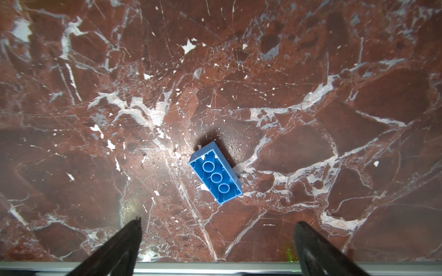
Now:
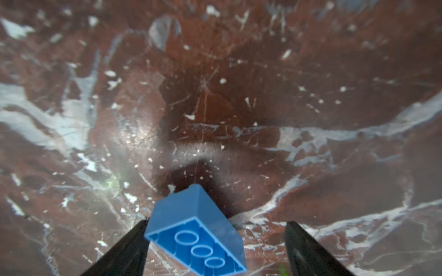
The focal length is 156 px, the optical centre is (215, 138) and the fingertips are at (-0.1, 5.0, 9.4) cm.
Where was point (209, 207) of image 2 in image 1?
[220, 154]
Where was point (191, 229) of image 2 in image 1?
[211, 159]
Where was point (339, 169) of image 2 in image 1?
[286, 130]
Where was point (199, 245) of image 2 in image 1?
[215, 172]
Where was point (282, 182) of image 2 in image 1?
[257, 140]
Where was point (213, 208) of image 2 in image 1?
[223, 157]
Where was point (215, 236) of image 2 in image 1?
[223, 164]
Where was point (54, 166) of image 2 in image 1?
[144, 136]
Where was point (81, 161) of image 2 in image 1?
[157, 132]
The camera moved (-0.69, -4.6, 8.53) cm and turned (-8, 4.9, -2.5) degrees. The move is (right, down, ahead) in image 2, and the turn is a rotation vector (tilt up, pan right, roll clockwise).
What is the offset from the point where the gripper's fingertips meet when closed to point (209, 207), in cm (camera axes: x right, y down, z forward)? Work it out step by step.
Same point in image 1: (220, 154)
Lens distortion: small
Without the rotation = (220, 154) rotated by (8, -4.9, 2.5) degrees = (206, 132)
Parallax in y = 132 - 207 = -75 px
Pixels from centre = 132 - 138 = -6 px
Depth = (focal length * move down - pixels from centre * move ahead) / parallax = (156 * (-4.6) - (-6) * 8.53) / (-75) = (-717.6 - (-51.18)) / (-75) = -666.42 / (-75) = 8.9 cm
Right of the camera ~ -0.3 cm
Down from the camera ~ 3.6 cm
From the fingertips = (right, down, depth) - fingertips = (-0.3, 3.6, 8.9) - (-0.1, 5.0, 9.4) = (-0.2, -1.4, -0.5) cm
Between the fingers? maybe
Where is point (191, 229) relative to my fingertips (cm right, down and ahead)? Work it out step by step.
Same point in image 1: (211, 159)
Lens distortion: small
Without the rotation = (211, 159) rotated by (8, -4.9, 2.5) degrees = (197, 137)
Parallax in y = 137 - 229 = -92 px
Pixels from centre = 137 - 138 = -1 px
Depth = (focal length * move down - pixels from centre * move ahead) / parallax = (156 * (-4.6) - (-1) * 8.53) / (-92) = (-717.6 - (-8.53)) / (-92) = -709.07 / (-92) = 7.7 cm
Right of the camera ~ -1.1 cm
Down from the camera ~ 4.2 cm
From the fingertips = (right, down, depth) - fingertips = (-1.1, 4.2, 7.7) - (-0.1, 5.0, 9.4) = (-1.0, -0.8, -1.7) cm
Between the fingers? maybe
